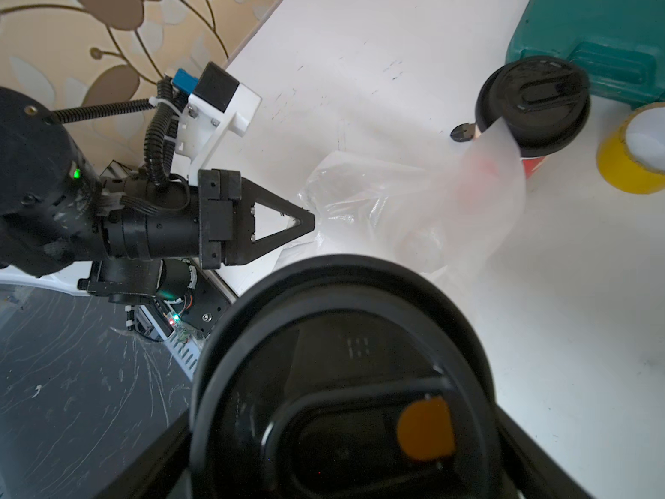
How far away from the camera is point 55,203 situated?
153 mm

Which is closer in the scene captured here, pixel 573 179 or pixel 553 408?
pixel 553 408

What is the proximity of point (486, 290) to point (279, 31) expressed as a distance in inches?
23.31

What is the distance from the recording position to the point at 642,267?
33.3cm

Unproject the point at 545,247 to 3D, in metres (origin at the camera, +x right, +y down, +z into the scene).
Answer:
(0.278, -0.002, 0.366)

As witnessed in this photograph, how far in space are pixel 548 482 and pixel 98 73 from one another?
73.9 centimetres

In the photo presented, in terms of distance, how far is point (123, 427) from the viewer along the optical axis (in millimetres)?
465

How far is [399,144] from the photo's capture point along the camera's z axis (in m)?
0.452

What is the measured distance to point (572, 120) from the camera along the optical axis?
0.744ft

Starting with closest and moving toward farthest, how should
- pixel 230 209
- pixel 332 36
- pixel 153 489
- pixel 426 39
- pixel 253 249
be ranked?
1. pixel 153 489
2. pixel 230 209
3. pixel 253 249
4. pixel 426 39
5. pixel 332 36

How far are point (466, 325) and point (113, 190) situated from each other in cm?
22.9

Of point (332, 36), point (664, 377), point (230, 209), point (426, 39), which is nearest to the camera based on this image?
point (230, 209)

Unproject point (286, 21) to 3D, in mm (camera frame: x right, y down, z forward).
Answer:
(-91, -430, 580)

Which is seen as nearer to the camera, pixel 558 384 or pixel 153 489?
pixel 153 489

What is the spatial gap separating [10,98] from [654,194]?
1.953 feet

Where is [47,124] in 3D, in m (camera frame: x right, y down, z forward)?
(-0.142, -0.058, 0.147)

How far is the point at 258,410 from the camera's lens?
72 mm

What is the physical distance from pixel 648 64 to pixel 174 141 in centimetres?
54.4

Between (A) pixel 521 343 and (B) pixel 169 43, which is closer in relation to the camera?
(A) pixel 521 343

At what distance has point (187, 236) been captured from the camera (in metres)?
0.218

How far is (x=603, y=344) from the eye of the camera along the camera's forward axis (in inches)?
12.89

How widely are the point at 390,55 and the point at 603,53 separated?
29.7 centimetres

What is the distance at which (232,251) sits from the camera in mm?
237
